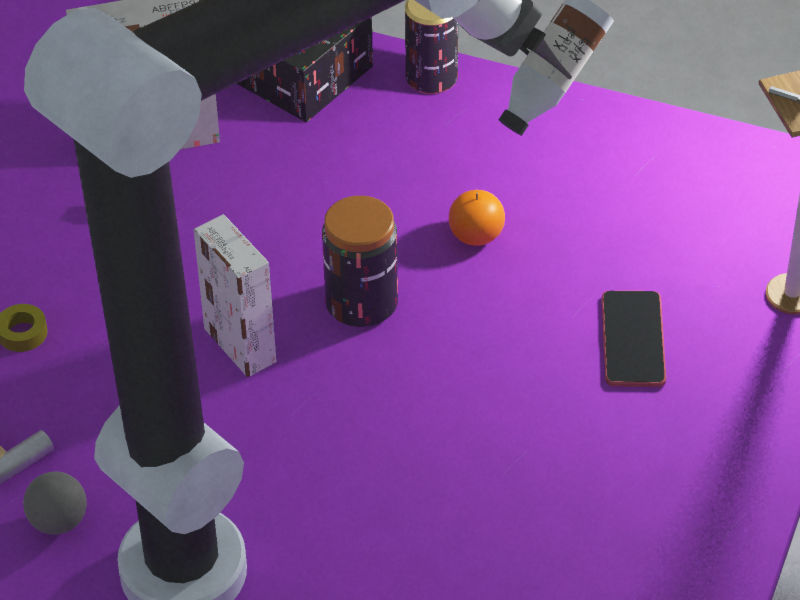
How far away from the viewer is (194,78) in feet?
6.53

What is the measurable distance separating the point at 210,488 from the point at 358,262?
40.5 cm

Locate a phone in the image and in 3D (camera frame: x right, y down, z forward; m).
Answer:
[633,339], at (0.265, 0.045, 2.729)

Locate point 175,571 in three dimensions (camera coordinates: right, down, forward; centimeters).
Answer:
(-23.0, 27.8, 246.2)

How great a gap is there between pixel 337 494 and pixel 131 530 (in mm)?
229

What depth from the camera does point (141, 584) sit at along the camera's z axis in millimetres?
2476

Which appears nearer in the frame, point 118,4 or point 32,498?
point 32,498

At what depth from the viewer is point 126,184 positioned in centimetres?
204.1

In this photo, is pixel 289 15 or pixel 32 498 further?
pixel 32 498

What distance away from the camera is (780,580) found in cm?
358.5

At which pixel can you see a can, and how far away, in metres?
(430,50), 2.959 metres

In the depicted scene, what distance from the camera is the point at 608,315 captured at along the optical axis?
2.75m

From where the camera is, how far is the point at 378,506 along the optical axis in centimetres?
258.4

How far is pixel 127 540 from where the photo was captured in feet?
8.25

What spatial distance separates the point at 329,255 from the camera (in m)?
2.69

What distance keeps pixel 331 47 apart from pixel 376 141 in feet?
0.42

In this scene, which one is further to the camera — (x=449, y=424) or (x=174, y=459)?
(x=449, y=424)

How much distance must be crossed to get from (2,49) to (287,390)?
0.69 metres

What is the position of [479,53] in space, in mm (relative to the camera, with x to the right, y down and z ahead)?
(145, -449, 4378)
